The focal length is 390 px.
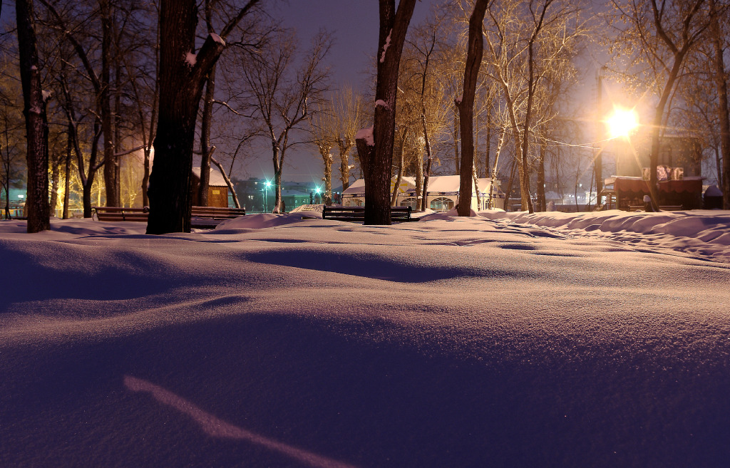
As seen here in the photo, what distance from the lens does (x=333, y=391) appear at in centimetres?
107

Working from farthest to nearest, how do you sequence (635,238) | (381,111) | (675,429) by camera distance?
1. (381,111)
2. (635,238)
3. (675,429)

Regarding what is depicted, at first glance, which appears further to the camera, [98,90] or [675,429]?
[98,90]

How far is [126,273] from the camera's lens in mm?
2439

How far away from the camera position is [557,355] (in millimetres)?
1185

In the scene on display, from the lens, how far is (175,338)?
137 cm

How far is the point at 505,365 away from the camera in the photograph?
1.14 meters

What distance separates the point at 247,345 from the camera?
4.27ft

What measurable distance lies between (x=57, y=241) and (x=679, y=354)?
369cm

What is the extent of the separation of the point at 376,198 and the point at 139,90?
11457mm

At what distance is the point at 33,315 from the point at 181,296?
24.2 inches

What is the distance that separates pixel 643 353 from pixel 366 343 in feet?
2.77

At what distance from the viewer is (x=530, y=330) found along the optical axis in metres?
1.34

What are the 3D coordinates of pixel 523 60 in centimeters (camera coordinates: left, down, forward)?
(-751, -824, 1852)

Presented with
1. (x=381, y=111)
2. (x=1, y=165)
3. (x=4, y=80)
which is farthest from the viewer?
(x=1, y=165)

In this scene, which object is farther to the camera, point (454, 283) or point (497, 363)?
point (454, 283)

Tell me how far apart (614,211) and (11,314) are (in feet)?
49.4

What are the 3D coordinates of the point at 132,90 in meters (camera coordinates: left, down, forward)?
(8.69, -5.35, 14.59)

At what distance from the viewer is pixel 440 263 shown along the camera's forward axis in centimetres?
291

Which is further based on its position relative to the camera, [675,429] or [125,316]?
[125,316]

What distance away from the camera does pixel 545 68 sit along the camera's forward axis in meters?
17.0

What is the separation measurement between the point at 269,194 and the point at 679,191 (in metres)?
69.0

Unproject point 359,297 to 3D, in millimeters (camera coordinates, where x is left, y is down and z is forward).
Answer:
(25, 293, 1807)
